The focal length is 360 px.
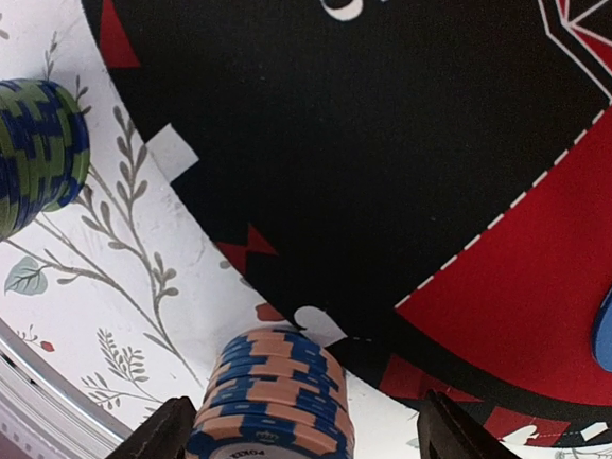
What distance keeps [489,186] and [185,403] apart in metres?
0.097

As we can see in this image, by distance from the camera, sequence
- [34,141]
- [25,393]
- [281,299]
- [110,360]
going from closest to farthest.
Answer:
[34,141]
[281,299]
[110,360]
[25,393]

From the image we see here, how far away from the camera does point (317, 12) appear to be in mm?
66

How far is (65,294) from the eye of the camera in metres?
0.105

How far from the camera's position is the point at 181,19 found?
68mm

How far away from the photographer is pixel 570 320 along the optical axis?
3.34 inches

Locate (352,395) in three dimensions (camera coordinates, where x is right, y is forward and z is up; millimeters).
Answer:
(15, 105, -52)

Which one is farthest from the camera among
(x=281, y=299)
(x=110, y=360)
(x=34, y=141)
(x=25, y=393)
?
(x=25, y=393)

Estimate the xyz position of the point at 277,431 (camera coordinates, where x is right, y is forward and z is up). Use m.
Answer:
(-0.006, 0.064, -0.040)

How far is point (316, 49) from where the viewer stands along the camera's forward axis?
2.70 inches

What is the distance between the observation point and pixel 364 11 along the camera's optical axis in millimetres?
65

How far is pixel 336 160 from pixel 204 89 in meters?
0.033

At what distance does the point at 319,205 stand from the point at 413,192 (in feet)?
0.069

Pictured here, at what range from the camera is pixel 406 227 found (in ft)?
0.265

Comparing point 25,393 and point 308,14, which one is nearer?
point 308,14

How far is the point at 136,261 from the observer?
0.313 ft

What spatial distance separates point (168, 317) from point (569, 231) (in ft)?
0.376

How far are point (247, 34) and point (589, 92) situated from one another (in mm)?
80

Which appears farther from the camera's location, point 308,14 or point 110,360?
point 110,360

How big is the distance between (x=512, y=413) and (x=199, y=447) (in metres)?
0.102

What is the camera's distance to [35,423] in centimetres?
14.8

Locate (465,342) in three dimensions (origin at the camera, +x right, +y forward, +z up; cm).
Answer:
(4.4, 9.1, -3.1)
